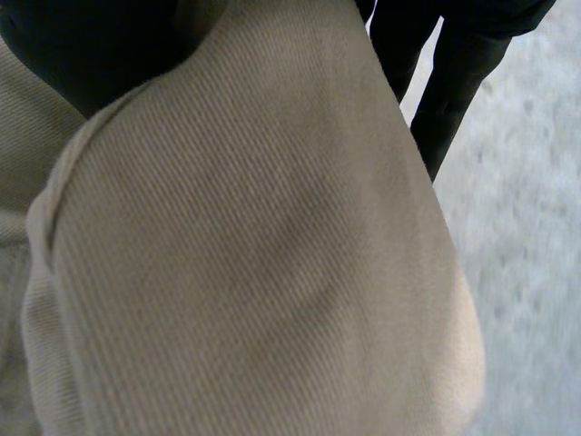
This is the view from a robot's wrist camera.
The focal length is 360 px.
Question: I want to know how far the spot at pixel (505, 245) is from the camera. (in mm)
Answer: Close to 478 millimetres.

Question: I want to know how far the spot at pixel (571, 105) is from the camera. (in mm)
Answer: Close to 558 millimetres.

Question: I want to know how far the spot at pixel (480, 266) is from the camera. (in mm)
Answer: Close to 468 millimetres.

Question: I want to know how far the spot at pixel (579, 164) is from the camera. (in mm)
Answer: Close to 520 millimetres.

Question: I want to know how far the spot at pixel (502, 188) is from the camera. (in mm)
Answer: Close to 508 millimetres.

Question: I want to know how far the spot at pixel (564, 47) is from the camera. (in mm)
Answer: Close to 597 millimetres.

